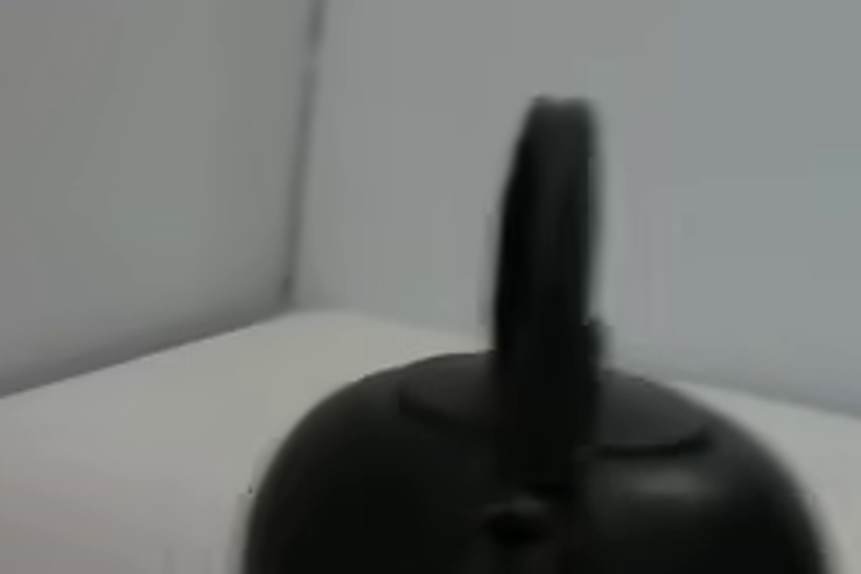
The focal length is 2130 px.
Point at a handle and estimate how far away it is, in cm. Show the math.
Pixel: (551, 236)
Edges: (495, 290), (589, 290)
Apparent span = 589 - 495 = 94 px
Physical span: about 1.9 cm
Depth = focal length * physical span / apparent span = 2130 * 1.9 / 94 = 43.1 cm
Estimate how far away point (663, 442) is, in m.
0.442
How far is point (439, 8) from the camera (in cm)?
93.5
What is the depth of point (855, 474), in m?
0.772
